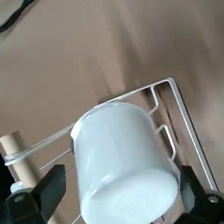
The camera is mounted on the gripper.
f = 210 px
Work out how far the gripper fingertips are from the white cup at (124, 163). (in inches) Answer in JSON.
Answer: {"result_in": 1.7}
